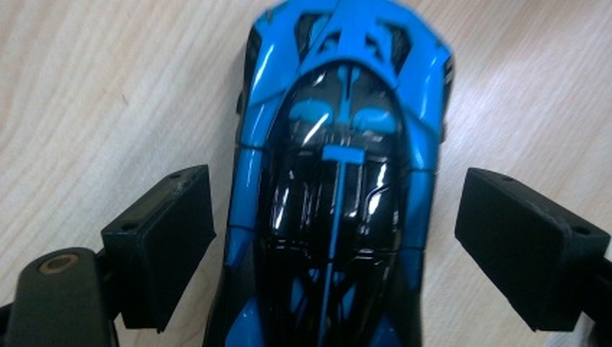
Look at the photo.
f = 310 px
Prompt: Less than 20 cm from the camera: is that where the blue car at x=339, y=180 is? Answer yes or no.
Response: yes

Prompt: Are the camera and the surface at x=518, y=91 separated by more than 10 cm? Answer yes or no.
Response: yes

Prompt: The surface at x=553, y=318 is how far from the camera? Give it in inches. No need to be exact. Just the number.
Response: 3

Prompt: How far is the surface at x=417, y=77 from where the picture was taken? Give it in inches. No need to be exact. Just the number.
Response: 4

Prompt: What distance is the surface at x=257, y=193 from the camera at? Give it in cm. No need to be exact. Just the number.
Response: 10

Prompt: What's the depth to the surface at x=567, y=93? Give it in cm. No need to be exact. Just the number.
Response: 13

